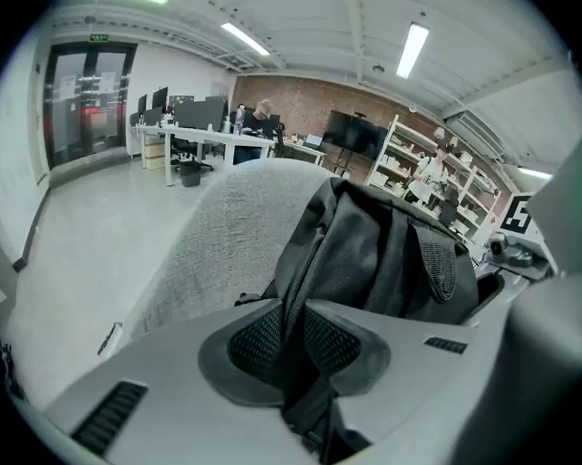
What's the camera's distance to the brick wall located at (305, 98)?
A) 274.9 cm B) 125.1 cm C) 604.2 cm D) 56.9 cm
A) 274.9 cm
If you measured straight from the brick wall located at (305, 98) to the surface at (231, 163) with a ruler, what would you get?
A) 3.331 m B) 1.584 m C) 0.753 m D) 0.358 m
A) 3.331 m
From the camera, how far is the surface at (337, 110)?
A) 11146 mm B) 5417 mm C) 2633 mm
C) 2633 mm
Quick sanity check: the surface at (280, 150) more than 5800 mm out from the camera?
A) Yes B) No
B) No
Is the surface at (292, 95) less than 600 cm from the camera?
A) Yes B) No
A) Yes
